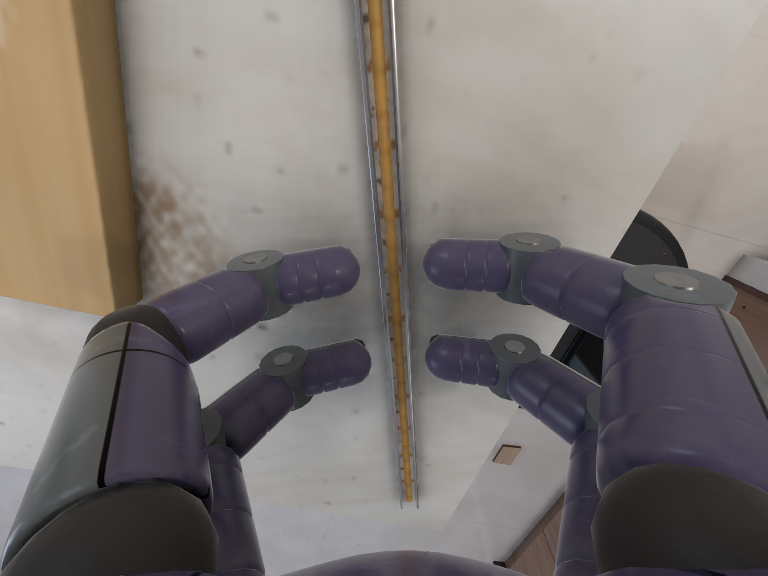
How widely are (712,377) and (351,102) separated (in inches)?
4.74

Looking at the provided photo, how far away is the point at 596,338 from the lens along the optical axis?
764mm

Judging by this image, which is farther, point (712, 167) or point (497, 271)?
point (712, 167)

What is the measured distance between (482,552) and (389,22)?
7.693 feet

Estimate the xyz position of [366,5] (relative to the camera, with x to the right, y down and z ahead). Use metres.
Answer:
(-0.005, -0.088, 0.103)

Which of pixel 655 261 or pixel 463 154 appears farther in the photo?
pixel 655 261

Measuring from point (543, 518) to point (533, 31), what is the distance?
209.1 cm

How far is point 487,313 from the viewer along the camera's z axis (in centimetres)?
15.7

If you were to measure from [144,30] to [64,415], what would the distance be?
0.12 metres

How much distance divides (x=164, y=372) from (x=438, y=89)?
0.12m

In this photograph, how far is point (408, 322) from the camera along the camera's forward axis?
151 mm

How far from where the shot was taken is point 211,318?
0.304ft

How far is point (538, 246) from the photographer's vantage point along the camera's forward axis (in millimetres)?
105

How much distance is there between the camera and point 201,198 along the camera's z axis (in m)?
0.13

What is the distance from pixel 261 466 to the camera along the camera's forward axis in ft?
0.69

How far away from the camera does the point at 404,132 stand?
0.12m

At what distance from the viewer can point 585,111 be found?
118mm

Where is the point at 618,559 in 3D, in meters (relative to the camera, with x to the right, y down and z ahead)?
(0.027, 0.031, 0.038)

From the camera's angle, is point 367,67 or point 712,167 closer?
point 367,67

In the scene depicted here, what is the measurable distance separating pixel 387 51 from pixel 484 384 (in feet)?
0.41

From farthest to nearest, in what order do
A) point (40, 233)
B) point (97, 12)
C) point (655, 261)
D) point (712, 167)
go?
point (712, 167) > point (655, 261) > point (40, 233) > point (97, 12)

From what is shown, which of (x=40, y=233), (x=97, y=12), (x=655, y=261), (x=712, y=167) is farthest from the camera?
(x=712, y=167)

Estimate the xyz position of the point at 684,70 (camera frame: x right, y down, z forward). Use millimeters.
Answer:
(102, -74, 112)
